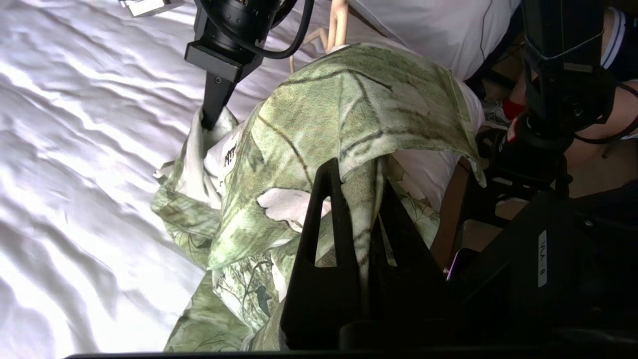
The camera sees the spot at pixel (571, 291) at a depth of 18.2 centimetres.
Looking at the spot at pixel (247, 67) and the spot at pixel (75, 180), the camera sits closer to the spot at pixel (247, 67).
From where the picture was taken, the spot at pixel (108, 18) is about 53.5 centimetres away.
